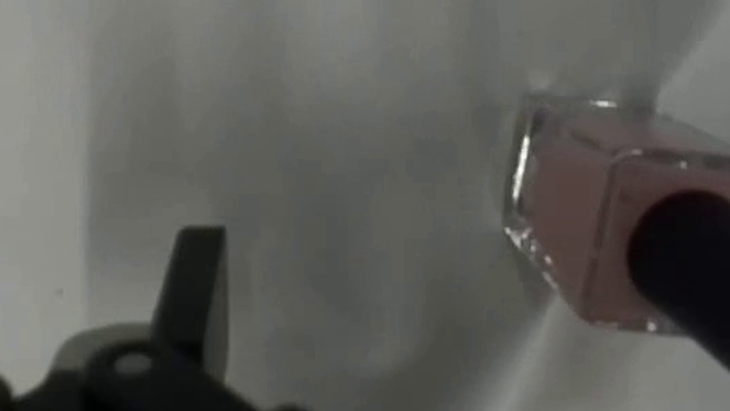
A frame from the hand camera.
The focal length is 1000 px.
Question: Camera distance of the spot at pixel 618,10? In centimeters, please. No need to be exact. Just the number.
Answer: 18

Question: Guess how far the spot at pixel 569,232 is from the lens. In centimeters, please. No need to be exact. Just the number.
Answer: 16

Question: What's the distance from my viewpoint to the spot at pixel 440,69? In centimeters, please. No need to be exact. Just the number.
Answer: 18

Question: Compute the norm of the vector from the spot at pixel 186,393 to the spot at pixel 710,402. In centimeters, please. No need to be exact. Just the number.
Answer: 13

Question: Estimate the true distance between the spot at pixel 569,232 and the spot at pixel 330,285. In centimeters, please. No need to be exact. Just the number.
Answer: 5

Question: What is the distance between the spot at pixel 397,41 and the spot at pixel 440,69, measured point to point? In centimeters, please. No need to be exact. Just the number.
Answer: 1

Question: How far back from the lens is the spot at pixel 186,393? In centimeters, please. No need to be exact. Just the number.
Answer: 11

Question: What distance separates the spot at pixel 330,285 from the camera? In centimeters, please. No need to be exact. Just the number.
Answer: 19

